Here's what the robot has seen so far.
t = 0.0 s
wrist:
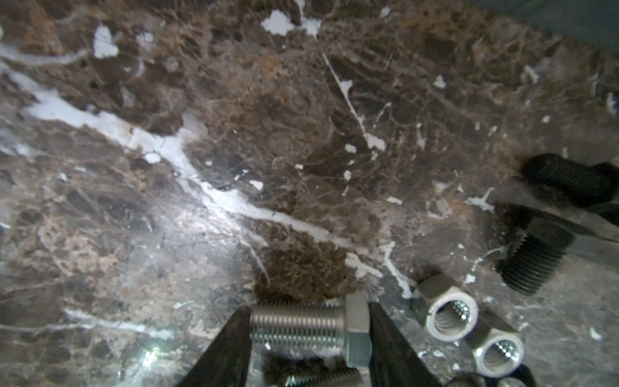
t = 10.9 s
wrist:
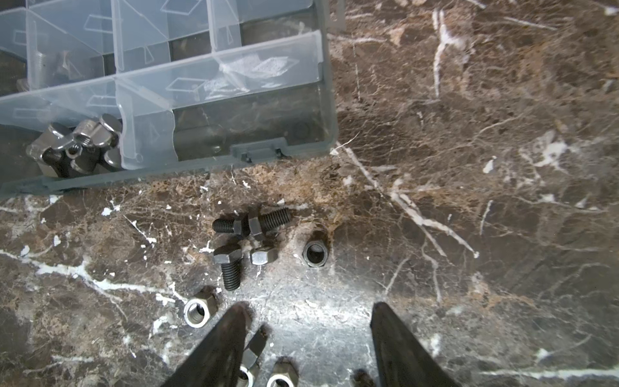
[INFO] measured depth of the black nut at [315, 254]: 18.8 cm.
